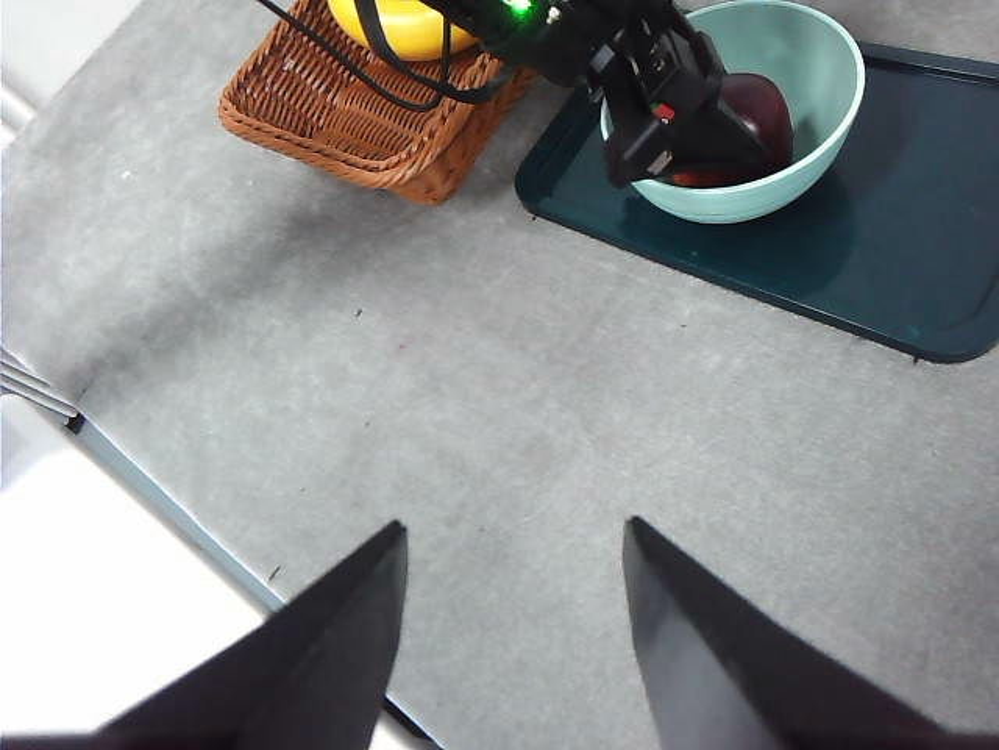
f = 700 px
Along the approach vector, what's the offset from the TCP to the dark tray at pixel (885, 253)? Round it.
About 23 centimeters along the axis.
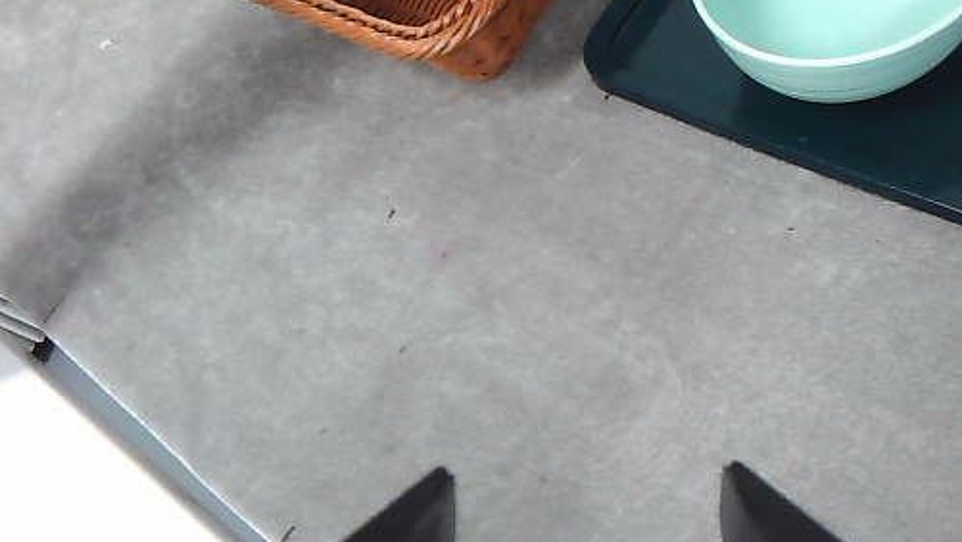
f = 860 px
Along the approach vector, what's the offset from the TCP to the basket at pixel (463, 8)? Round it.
About 30 centimeters along the axis.
